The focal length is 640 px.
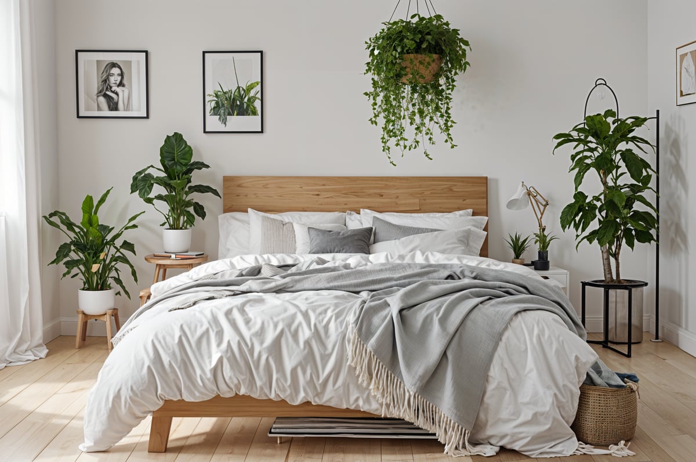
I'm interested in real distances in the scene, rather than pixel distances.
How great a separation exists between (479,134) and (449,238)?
1043 mm

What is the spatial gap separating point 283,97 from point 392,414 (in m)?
2.96

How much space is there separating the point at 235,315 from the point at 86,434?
0.77 metres

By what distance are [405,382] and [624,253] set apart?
10.0 feet

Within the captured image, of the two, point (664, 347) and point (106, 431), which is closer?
point (106, 431)

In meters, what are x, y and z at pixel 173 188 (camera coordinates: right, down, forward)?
(-1.27, -0.31, 4.63)

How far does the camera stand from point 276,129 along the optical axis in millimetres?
4891

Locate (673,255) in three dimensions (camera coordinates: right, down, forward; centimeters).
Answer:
(230, 17, 450)

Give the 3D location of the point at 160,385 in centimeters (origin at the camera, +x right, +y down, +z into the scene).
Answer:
(-75, 62, 254)

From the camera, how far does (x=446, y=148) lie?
488 cm

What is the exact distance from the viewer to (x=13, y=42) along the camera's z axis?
4086 millimetres

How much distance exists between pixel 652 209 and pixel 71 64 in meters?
4.35

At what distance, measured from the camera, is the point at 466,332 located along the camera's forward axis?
8.61ft

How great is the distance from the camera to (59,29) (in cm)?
484

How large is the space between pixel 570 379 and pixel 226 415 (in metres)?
1.42

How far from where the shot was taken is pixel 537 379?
2514mm

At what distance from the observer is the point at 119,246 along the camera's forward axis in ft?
15.4

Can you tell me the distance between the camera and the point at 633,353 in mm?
4250

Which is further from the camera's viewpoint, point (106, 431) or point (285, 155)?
point (285, 155)

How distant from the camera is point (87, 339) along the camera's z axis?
4770mm
